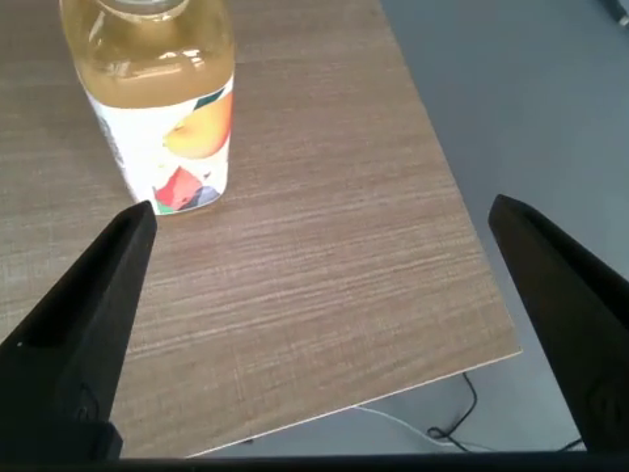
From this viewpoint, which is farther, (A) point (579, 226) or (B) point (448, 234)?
(A) point (579, 226)

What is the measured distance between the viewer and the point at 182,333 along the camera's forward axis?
9.62 inches

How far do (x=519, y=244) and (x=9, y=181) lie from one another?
0.278 m

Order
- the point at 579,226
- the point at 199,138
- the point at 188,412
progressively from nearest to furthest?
the point at 199,138 < the point at 188,412 < the point at 579,226

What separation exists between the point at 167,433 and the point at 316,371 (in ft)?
0.296

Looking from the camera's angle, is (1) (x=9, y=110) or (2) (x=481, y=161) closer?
(1) (x=9, y=110)

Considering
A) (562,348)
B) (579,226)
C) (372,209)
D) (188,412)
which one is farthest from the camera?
(579,226)

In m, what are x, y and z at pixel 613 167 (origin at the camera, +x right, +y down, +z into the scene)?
(0.976, -0.226, 1.441)

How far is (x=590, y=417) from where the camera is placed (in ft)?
0.273

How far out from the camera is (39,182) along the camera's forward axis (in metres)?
0.252

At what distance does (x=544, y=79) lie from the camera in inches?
59.69

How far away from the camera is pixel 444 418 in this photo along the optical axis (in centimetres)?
102.6

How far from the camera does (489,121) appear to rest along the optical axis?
1.396 metres

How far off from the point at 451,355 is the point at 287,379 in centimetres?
10.9

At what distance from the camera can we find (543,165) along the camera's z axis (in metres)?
1.377

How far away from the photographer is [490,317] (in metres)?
0.299

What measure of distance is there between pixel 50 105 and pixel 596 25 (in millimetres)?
2018

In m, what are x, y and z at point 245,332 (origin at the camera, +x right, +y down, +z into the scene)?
(-0.041, 0.058, 0.253)

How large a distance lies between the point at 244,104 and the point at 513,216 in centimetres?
24.0

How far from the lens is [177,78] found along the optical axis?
0.148 m

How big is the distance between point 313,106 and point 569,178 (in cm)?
132.8

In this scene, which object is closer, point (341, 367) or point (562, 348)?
point (562, 348)

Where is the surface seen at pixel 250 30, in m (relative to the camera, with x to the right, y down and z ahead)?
(-0.050, -0.162, 0.331)
